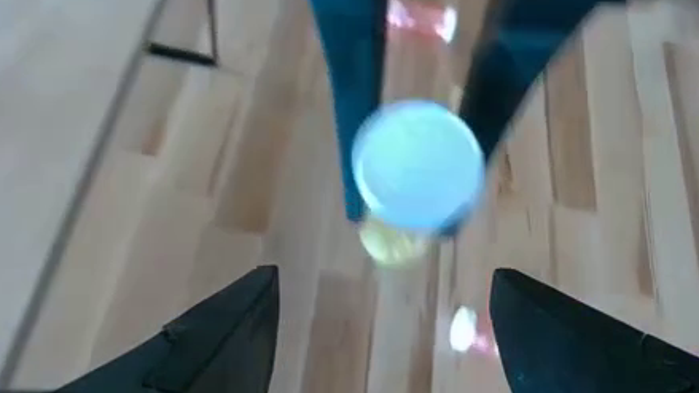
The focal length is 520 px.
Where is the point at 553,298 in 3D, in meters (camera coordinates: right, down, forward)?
(0.035, 0.018, 0.089)

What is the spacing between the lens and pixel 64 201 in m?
0.213

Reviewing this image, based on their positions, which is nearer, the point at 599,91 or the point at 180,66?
the point at 180,66

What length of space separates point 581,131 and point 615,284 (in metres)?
0.140

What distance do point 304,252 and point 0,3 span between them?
0.229m

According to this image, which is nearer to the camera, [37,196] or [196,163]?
[37,196]

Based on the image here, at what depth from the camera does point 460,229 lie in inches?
15.84

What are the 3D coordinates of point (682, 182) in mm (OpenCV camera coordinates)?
(296, -13, 455)

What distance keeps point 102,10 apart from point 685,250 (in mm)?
459

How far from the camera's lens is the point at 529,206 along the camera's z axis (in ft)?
1.378

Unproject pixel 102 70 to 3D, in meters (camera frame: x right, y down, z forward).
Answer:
(-0.116, -0.059, 0.241)

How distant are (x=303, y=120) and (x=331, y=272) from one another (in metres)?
0.129

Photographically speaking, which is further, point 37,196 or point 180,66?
point 180,66

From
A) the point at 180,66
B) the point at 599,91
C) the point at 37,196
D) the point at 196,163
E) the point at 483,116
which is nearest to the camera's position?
the point at 483,116

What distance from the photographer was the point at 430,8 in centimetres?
49.4

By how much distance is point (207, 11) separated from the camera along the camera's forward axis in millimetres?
450

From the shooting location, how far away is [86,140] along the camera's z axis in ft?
0.741

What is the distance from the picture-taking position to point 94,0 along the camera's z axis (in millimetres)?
257

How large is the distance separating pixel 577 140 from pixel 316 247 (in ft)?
0.832

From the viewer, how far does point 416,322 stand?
1.203ft

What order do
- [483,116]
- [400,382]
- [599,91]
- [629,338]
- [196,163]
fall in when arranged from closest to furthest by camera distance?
[629,338] < [483,116] < [400,382] < [196,163] < [599,91]

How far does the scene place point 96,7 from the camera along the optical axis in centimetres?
25.6

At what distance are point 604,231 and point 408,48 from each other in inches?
9.06
